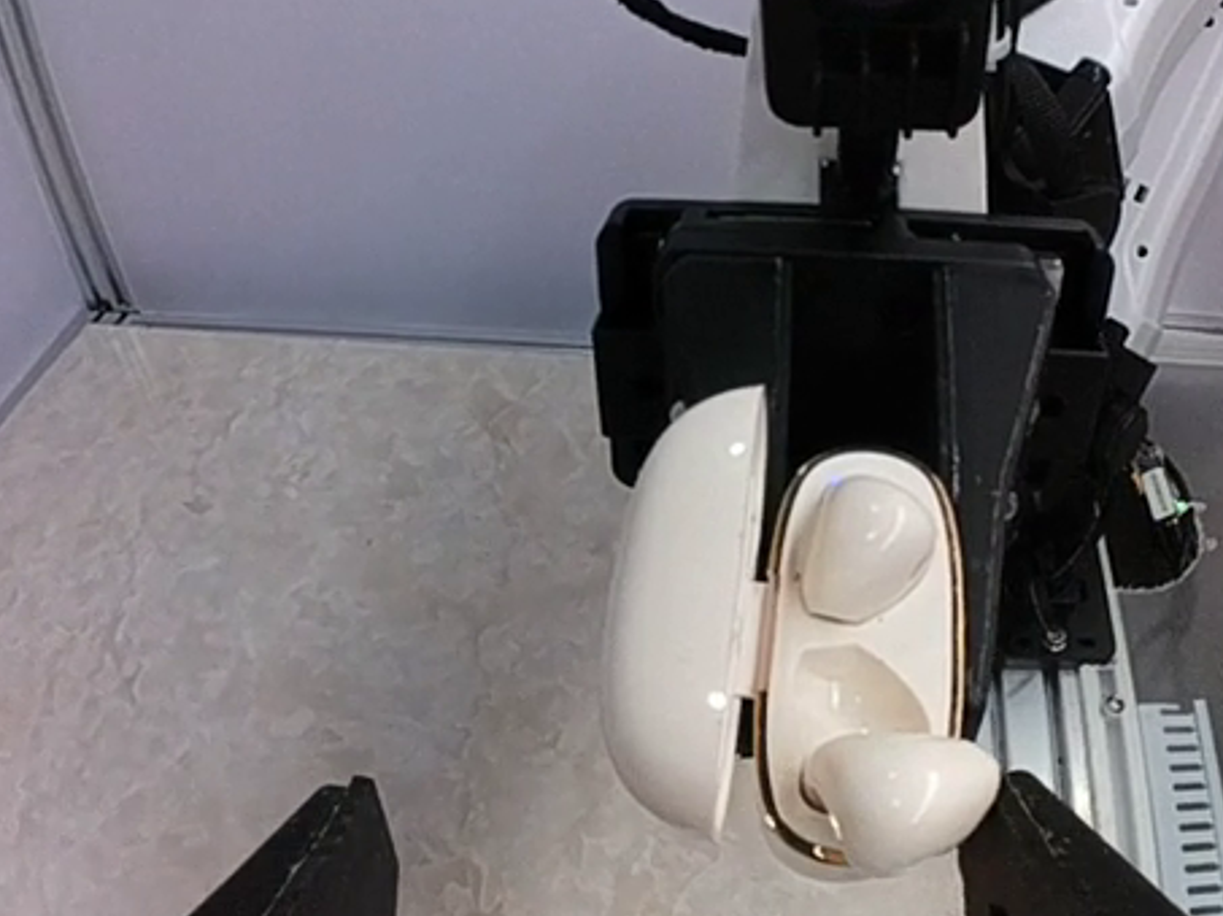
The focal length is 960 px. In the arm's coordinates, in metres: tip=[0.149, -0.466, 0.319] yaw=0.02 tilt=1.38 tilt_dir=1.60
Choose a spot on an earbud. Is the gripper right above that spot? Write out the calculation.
Earbud: at (903, 795)
Where the gripper would land: (672, 830)
Offset right in the image ≈ 0.023 m
Offset up in the image ≈ -0.003 m
Image right, in the arm's axes = (cos(yaw), sin(yaw)) = (cos(0.02), sin(0.02)) = (1.000, 0.020)
Image up, in the arm's axes = (-sin(yaw), cos(yaw)) = (-0.020, 1.000)
Move = offset right * image right + offset up * image up = 0.023 * (1.000, 0.020) + (-0.003) * (-0.020, 1.000) = (0.023, -0.003) m
Goal = tip + move = (0.149, -0.466) + (0.023, -0.003) = (0.172, -0.469) m
Length of the move = sqrt(0.023^2 + (-0.003)^2) = 0.023 m
Lined up (within 0.02 m)? 0.023 >= 0.02, so no
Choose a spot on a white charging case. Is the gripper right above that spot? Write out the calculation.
White charging case: at (716, 639)
Where the gripper would land: (672, 830)
Offset right in the image ≈ 0.005 m
Offset up in the image ≈ 0.016 m
Image right, in the arm's axes = (cos(yaw), sin(yaw)) = (cos(0.02), sin(0.02)) = (1.000, 0.020)
Image up, in the arm's axes = (-sin(yaw), cos(yaw)) = (-0.020, 1.000)
Move = offset right * image right + offset up * image up = 0.005 * (1.000, 0.020) + 0.016 * (-0.020, 1.000) = (0.005, 0.016) m
Goal = tip + move = (0.149, -0.466) + (0.005, 0.016) = (0.154, -0.450) m
Length of the move = sqrt(0.005^2 + 0.016^2) = 0.017 m
Lined up (within 0.02 m)? 0.017 < 0.02, so yes
